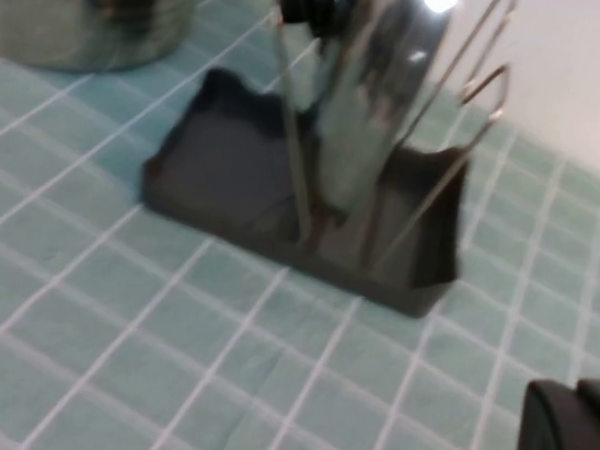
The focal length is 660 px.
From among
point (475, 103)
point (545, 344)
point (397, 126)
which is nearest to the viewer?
point (397, 126)

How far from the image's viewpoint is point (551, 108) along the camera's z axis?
1.959 feet

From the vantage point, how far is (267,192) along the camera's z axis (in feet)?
1.500

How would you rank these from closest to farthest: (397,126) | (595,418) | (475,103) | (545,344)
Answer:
1. (595,418)
2. (397,126)
3. (545,344)
4. (475,103)

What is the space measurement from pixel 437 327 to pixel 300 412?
0.390 ft

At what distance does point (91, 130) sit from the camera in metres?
0.443

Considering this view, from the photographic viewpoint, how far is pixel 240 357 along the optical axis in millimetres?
369

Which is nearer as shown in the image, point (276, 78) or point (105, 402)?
point (105, 402)

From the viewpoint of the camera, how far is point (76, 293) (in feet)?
1.190

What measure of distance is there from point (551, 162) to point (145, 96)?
0.353 metres

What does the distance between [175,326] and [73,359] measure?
5.6 centimetres

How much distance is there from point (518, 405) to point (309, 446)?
0.475 ft

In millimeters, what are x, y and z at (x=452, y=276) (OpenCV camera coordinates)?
(96, 33, 417)

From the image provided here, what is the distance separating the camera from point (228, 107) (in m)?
0.498

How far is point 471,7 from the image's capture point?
22.98 inches

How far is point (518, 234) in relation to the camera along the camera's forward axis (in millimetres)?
514

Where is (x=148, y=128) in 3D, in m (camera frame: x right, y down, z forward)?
(-0.104, -0.066, 0.460)

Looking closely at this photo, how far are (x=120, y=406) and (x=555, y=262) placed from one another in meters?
0.341

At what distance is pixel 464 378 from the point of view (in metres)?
0.409

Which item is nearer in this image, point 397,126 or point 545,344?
point 397,126

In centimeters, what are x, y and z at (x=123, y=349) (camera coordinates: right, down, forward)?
(-9.3, 6.6, 35.0)

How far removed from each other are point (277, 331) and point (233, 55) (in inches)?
10.08

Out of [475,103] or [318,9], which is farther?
[475,103]
